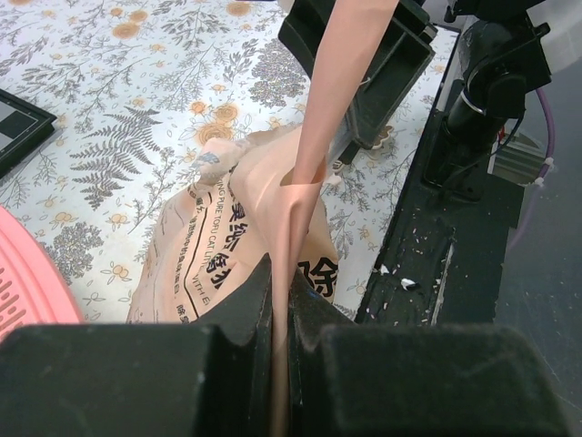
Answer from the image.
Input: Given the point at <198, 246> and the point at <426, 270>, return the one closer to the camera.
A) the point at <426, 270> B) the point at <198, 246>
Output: B
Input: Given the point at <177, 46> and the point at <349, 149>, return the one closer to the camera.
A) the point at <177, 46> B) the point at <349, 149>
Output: B
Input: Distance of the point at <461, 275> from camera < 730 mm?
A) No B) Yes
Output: B
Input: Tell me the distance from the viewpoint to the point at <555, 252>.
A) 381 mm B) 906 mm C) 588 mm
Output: A
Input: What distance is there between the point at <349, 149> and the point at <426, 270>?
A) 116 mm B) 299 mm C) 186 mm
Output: C
